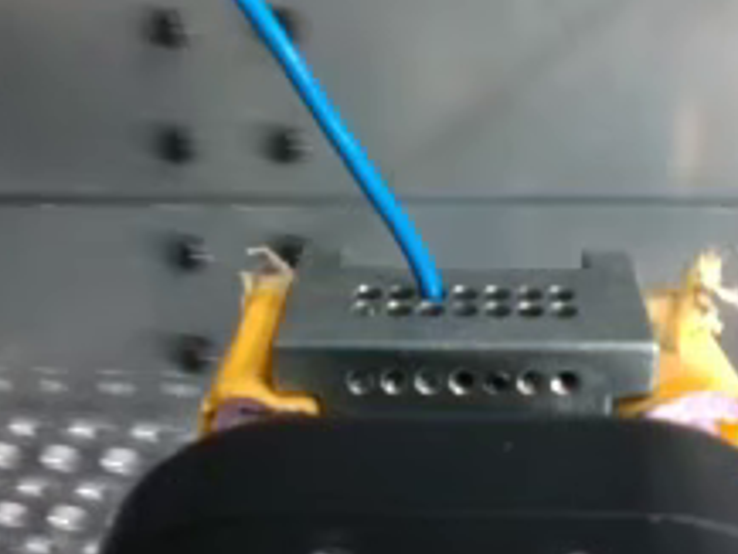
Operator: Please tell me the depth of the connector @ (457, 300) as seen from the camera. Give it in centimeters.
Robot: 12.3 centimeters
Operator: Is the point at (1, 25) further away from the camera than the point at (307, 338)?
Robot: Yes
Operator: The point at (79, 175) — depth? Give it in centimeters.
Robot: 29.5 centimeters
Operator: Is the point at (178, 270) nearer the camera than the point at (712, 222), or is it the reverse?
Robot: The point at (712, 222)
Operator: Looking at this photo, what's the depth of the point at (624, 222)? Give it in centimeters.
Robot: 25.7 centimeters
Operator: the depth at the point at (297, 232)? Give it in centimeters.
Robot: 28.2 centimeters
